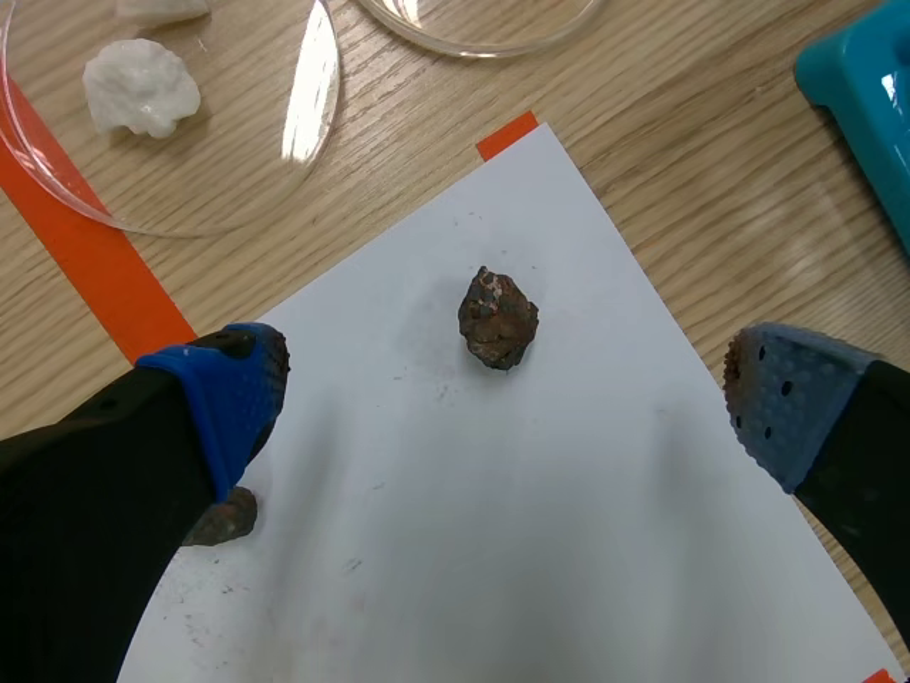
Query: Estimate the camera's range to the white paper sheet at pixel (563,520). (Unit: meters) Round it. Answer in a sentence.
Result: From where the picture was taken, the white paper sheet at pixel (563,520) is about 0.17 meters away.
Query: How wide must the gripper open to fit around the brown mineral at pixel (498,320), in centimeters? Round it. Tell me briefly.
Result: The brown mineral at pixel (498,320) measures 2 centimeters across.
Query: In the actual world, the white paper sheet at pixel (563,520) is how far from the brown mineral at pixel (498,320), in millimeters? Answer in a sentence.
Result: The real-world distance between the white paper sheet at pixel (563,520) and the brown mineral at pixel (498,320) is approximately 66 millimeters.
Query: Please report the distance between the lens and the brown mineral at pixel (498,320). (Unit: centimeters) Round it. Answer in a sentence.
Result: The brown mineral at pixel (498,320) has a depth from the camera of 14 centimeters.
